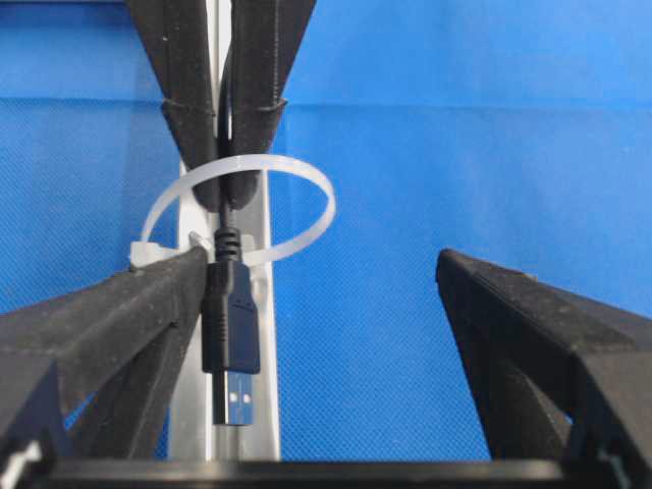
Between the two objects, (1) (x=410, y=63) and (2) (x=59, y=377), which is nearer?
(2) (x=59, y=377)

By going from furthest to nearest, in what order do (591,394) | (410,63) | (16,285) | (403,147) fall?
(410,63) → (403,147) → (16,285) → (591,394)

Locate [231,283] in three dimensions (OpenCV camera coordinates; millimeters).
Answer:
(-20, 11, 158)

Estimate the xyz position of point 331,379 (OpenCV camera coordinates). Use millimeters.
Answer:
(6, 44, 207)

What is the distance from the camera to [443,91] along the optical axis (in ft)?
0.925

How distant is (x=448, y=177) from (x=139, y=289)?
171 millimetres

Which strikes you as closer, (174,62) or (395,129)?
(174,62)

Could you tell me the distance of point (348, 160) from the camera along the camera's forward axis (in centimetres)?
25.6

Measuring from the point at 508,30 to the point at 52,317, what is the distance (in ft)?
0.906

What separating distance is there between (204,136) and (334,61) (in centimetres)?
15.8

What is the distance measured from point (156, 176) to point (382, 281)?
0.303ft

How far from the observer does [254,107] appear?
0.140 metres

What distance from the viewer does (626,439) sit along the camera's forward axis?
68 millimetres

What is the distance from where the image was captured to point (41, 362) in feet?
0.250

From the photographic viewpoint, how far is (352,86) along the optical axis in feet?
0.911

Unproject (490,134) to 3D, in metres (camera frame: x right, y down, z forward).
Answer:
(0.074, -0.044, 0.271)

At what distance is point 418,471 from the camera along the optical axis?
6.3 centimetres

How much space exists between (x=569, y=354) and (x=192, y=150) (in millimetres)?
90

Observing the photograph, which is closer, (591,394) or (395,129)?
(591,394)

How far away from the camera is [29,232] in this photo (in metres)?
0.224

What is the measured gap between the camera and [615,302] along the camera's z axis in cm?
23.4

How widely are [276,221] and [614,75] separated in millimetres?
179

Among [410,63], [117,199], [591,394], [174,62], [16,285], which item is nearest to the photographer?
[591,394]
